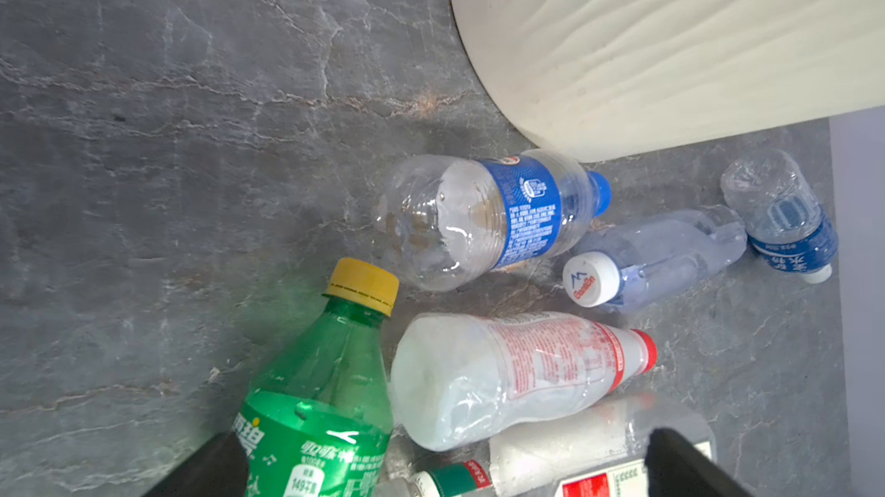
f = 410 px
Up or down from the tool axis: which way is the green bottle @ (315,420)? down
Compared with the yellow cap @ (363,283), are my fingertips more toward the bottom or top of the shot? bottom
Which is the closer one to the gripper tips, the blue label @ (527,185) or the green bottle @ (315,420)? green bottle
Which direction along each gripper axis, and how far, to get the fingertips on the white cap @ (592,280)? 10.1 cm to the right, then 5.6 cm down, then 15.3 cm forward
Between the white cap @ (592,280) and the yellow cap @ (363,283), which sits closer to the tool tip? yellow cap
